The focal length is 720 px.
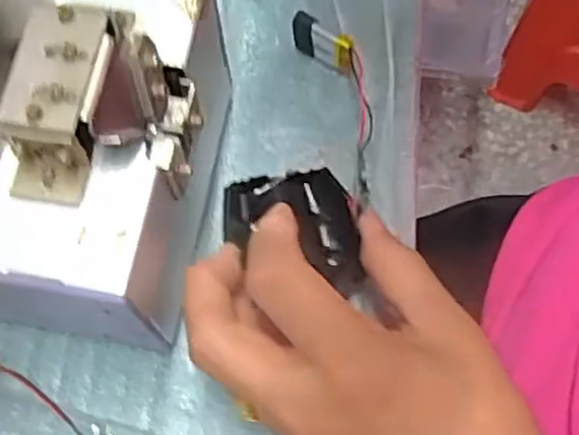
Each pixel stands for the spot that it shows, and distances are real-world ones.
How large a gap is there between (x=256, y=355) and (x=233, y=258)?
0.047 meters

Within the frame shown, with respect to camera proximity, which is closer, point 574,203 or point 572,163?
point 574,203

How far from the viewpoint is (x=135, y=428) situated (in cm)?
28.4

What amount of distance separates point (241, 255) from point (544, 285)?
0.186 meters

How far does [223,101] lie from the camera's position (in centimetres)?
34.3

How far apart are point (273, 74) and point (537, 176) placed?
2.765 ft

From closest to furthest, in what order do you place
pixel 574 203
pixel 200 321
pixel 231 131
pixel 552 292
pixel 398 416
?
pixel 398 416
pixel 200 321
pixel 231 131
pixel 552 292
pixel 574 203

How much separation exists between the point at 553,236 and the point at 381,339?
0.212 m

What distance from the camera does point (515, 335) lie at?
376 millimetres

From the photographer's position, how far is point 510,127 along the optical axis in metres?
1.140

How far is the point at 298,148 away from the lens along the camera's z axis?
33.0 cm

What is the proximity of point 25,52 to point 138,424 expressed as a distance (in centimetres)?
14.7

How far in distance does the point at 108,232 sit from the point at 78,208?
14mm

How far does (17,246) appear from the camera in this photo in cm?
23.2

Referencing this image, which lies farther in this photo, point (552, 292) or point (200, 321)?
point (552, 292)

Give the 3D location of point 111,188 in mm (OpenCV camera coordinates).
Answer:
(-59, -9, 238)

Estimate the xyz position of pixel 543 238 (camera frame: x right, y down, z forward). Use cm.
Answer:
(14.1, 1.3, 41.0)

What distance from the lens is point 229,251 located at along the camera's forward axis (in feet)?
0.898

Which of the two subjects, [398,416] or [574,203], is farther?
[574,203]

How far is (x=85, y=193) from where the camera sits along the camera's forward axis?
23.7cm

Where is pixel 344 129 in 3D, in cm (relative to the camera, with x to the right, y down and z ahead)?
(2.4, -3.8, 33.3)

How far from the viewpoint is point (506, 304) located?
15.74 inches

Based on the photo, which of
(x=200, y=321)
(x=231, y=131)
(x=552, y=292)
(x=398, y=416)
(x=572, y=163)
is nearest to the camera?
(x=398, y=416)
